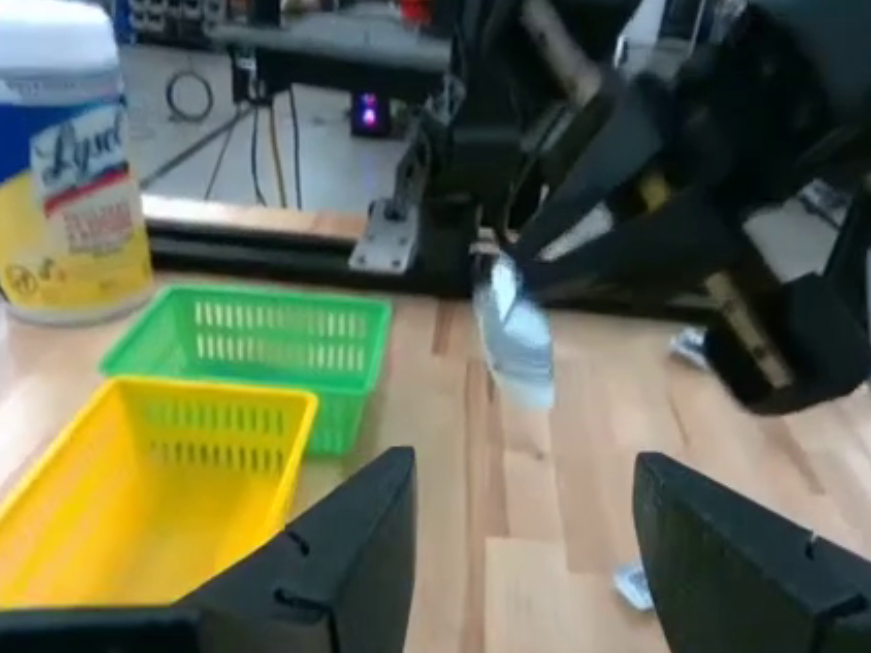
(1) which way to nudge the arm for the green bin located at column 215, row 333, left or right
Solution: left
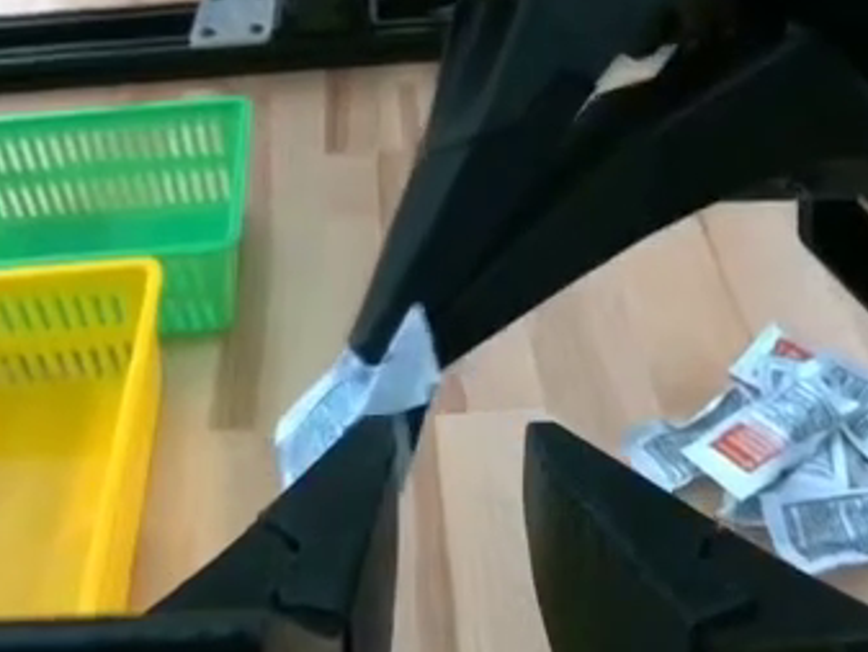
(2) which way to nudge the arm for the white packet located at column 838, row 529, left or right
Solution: right
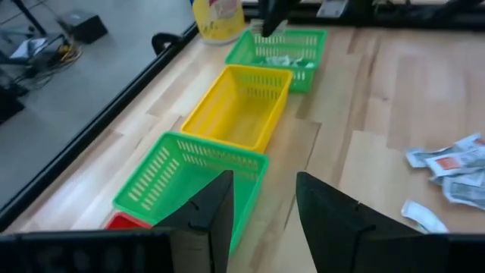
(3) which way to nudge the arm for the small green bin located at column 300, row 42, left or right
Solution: right
